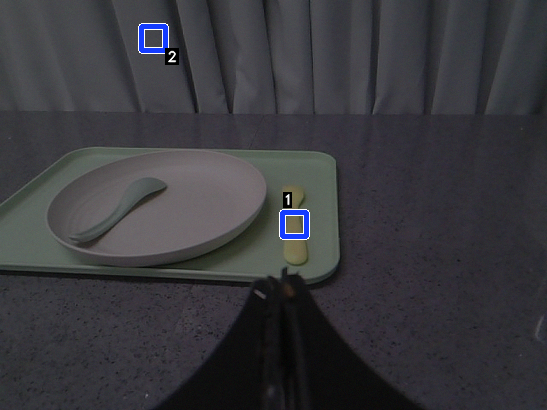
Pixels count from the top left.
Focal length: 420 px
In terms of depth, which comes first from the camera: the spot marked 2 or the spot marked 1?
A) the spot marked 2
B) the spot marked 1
B
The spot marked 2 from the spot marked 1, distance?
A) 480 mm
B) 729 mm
A
